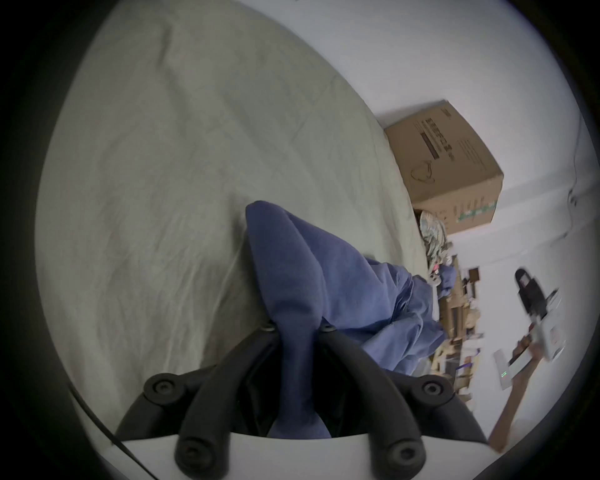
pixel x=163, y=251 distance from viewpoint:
6.1 centimetres
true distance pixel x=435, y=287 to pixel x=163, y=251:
86.3 centimetres
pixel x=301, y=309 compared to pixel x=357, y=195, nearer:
pixel x=301, y=309
